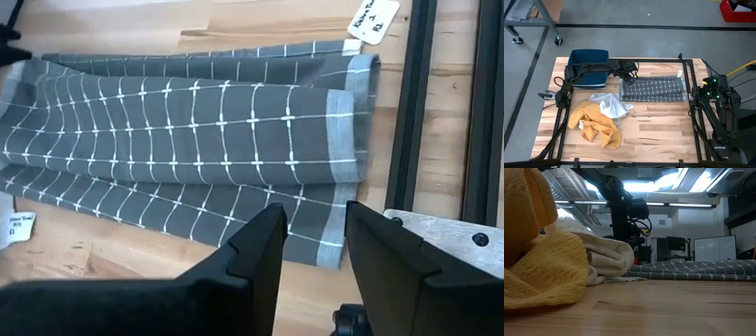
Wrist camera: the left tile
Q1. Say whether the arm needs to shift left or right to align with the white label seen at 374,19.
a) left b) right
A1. b

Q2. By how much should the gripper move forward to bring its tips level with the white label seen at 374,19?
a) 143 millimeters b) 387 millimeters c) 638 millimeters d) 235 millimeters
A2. d

